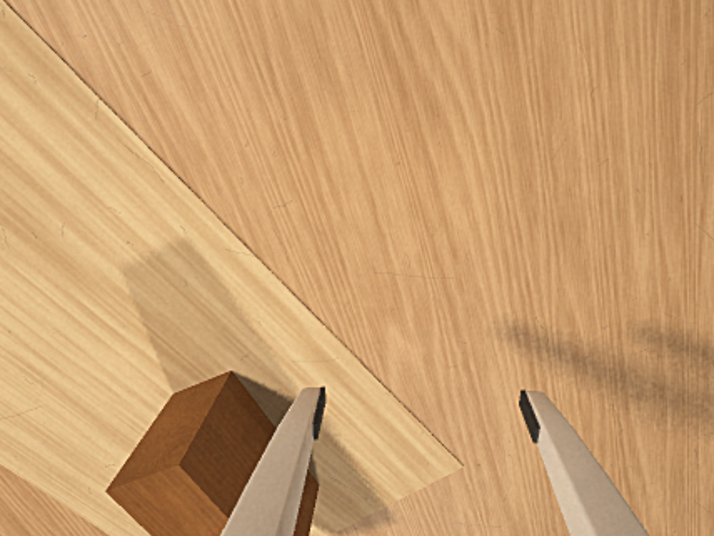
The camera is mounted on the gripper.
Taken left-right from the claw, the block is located 0.102 m left.
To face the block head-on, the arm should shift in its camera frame down.
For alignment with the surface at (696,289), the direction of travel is right.
